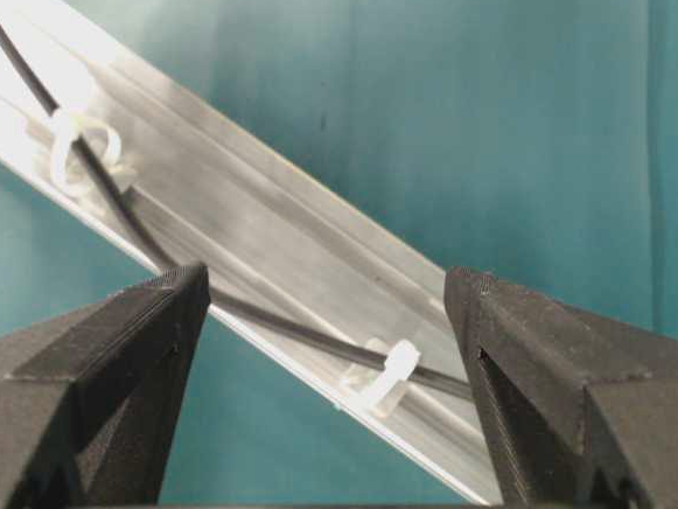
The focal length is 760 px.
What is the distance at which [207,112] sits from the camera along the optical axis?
0.275 metres

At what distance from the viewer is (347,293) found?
0.267 meters

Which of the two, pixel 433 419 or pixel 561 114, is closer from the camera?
pixel 433 419

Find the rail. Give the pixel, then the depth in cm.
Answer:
(295, 248), 26.9 cm

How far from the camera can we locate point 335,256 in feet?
0.884

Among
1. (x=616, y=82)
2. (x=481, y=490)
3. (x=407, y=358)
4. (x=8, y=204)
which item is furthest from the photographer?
(x=616, y=82)

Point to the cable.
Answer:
(133, 230)

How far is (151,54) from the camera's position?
1.013 ft

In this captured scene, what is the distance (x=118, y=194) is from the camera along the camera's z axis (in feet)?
0.859

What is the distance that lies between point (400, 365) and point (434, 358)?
47 millimetres

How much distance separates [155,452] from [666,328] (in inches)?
9.51

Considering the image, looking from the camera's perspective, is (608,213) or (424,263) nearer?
(424,263)

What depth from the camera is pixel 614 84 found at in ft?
1.066

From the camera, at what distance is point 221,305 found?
26.3 cm

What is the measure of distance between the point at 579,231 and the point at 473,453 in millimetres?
106

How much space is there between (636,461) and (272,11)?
27.2cm

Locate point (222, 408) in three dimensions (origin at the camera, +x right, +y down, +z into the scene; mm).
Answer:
(-44, 57, 282)

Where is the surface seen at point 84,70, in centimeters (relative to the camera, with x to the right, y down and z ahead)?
(-9.2, -6.7, 27.4)

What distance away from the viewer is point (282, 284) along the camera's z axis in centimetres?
26.5
